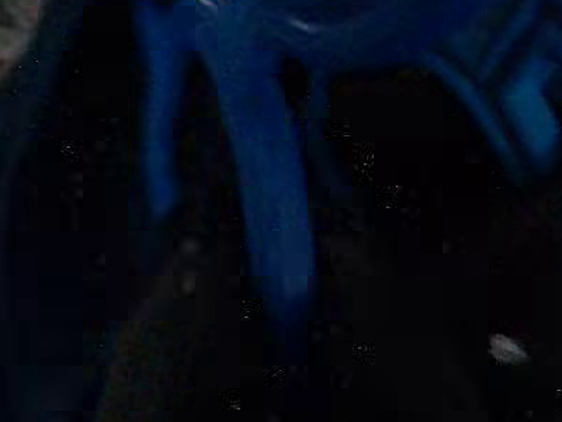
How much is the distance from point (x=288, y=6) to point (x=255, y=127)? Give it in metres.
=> 0.016 metres.
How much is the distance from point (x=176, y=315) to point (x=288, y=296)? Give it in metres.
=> 0.016 metres.
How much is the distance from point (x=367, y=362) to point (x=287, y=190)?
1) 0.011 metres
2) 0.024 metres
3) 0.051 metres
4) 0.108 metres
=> 2) 0.024 metres
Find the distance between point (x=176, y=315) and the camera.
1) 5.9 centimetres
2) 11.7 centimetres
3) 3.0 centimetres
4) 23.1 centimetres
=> 1) 5.9 centimetres
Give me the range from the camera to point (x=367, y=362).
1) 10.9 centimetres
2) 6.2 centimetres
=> 2) 6.2 centimetres
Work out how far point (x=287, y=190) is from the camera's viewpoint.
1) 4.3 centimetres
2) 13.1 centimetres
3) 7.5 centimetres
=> 3) 7.5 centimetres
